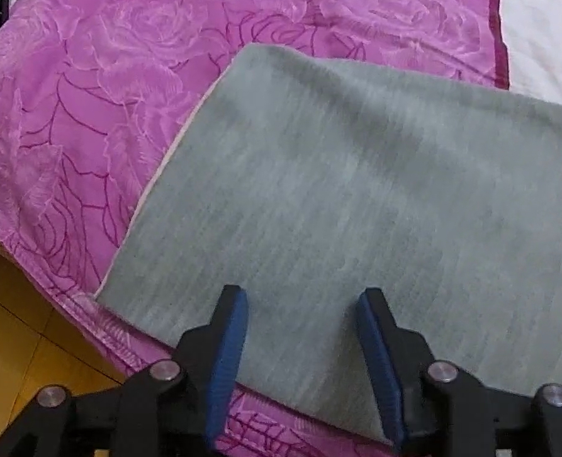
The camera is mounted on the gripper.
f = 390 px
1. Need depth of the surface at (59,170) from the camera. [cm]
It's about 14.6 centimeters away.
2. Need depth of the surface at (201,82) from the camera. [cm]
It's about 16.8 centimeters away.
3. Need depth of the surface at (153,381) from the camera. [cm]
It's about 7.6 centimeters away.
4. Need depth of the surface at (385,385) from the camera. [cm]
It's about 8.3 centimeters away.
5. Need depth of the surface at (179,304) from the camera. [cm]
It's about 12.7 centimeters away.
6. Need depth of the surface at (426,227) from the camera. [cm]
It's about 13.4 centimeters away.
